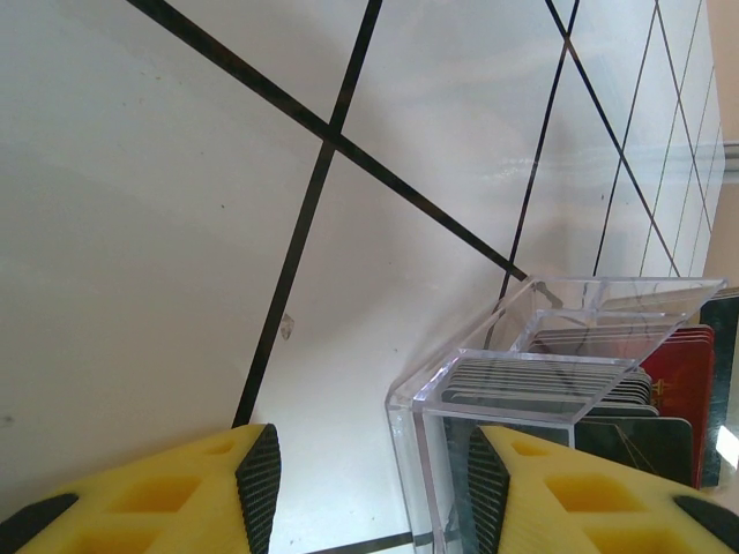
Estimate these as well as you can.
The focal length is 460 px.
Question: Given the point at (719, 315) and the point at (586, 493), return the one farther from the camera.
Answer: the point at (719, 315)

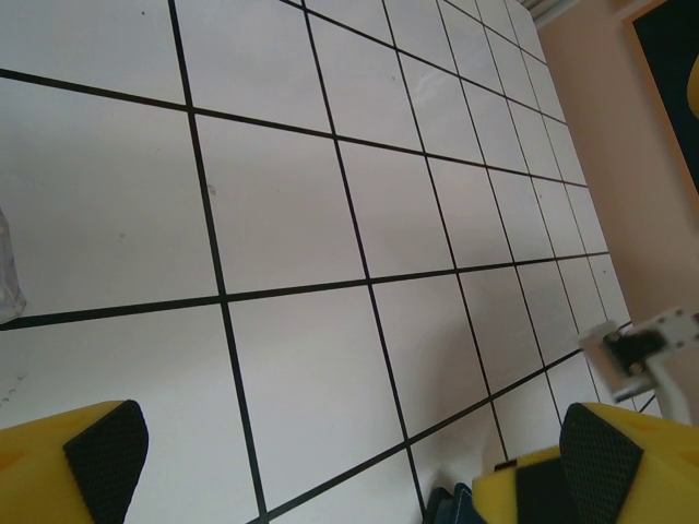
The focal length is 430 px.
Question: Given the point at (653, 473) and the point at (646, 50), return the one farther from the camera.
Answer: the point at (646, 50)

